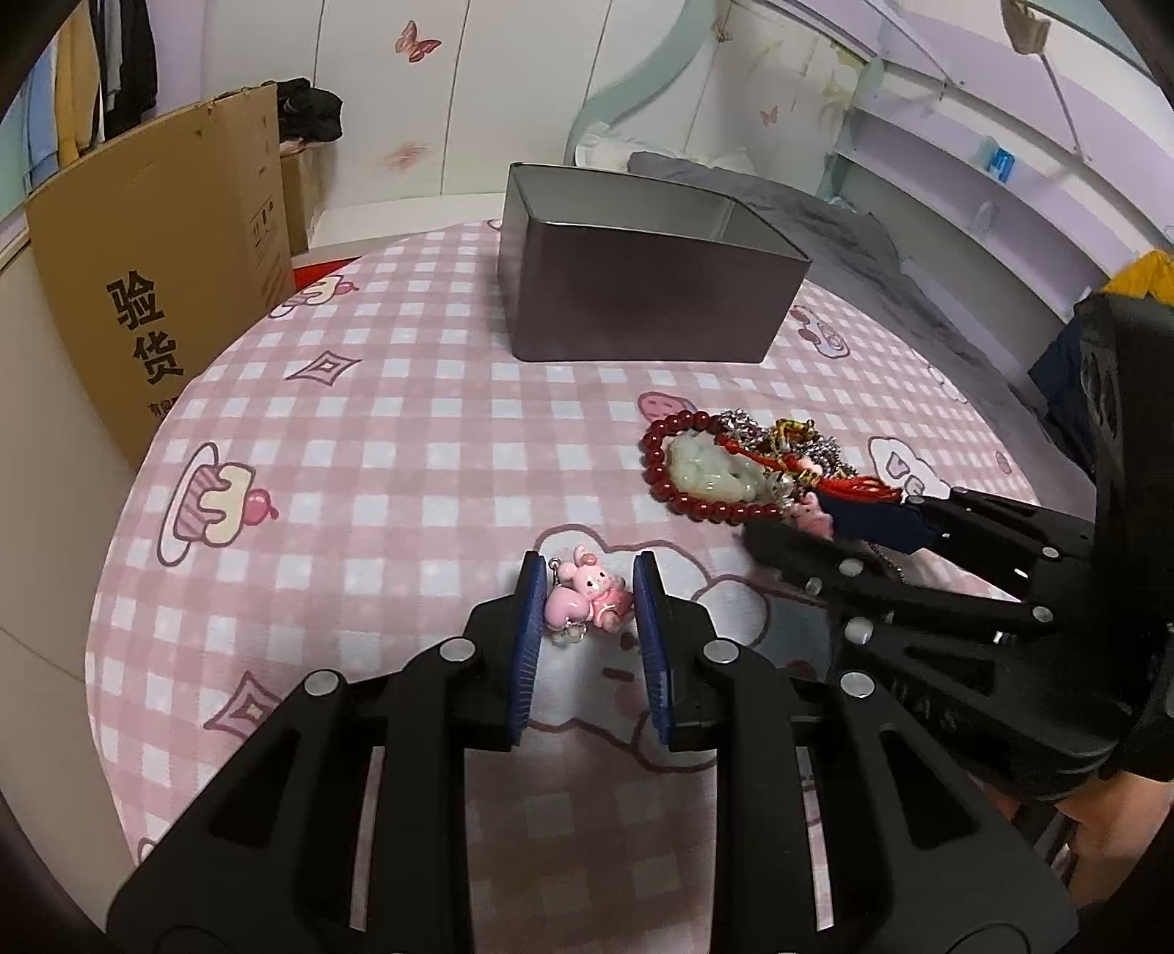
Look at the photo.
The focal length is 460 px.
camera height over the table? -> It's 12.7 cm up.
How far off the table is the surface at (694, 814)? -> Its height is 0.0 cm.
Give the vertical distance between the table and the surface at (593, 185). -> It's 5.8 cm up.
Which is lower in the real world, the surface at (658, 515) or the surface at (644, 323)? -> It's the surface at (658, 515).
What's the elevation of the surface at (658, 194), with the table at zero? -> It's 5.8 cm up.
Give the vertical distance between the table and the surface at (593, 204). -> Its height is 4.6 cm.
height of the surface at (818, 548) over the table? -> It's 2.8 cm up.
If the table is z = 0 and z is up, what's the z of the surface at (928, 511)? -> It's 3.9 cm up.
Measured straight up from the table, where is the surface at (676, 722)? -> It's 5.4 cm up.
